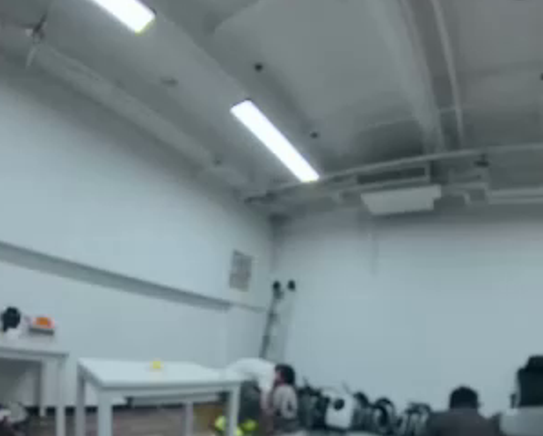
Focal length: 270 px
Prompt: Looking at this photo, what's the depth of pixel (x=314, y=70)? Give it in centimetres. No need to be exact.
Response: ~265 cm.

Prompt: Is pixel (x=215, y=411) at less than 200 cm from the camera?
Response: No.

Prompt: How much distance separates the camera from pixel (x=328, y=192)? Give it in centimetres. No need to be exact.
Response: ~387 cm.

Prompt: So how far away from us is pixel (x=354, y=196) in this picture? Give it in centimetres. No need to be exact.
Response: ~422 cm.

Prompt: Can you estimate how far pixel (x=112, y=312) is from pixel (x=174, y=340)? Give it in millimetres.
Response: ~850 mm.

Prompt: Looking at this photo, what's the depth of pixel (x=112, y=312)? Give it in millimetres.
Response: ~2718 mm.

